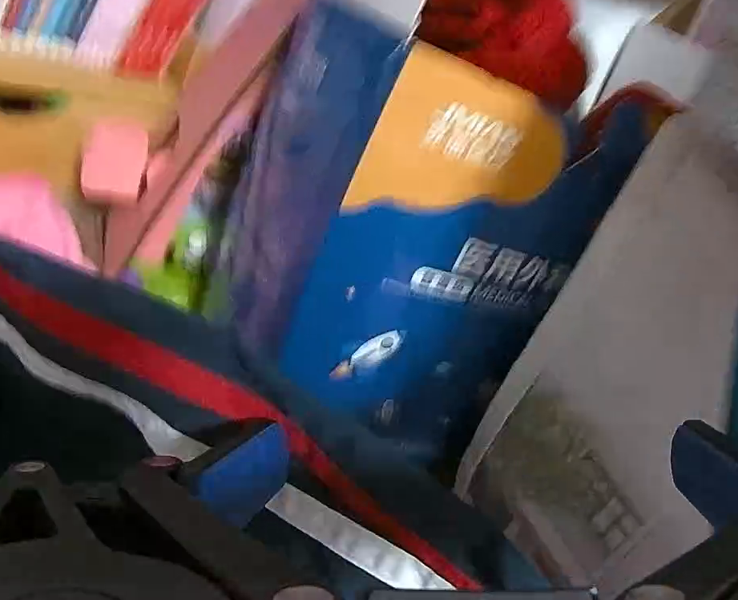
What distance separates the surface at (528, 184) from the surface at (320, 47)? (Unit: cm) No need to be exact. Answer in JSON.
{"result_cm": 9}

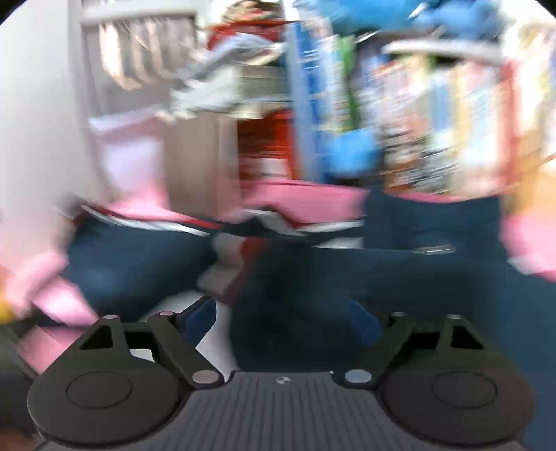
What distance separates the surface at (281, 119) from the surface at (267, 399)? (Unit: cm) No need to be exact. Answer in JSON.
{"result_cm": 41}

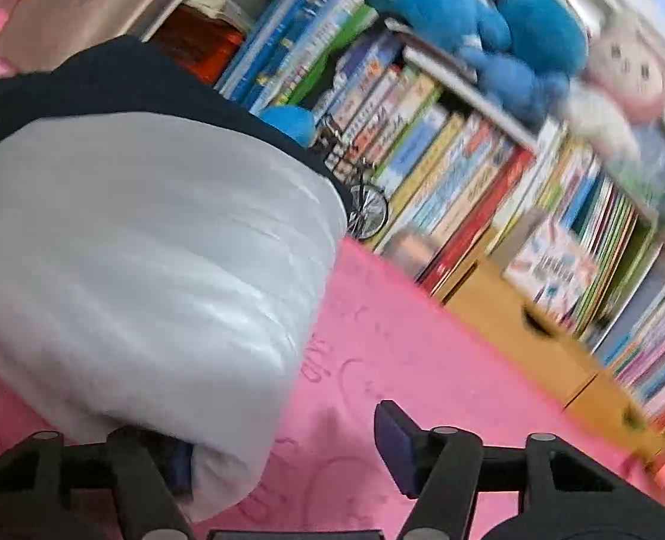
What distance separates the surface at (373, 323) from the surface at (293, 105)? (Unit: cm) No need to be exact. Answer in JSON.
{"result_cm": 26}

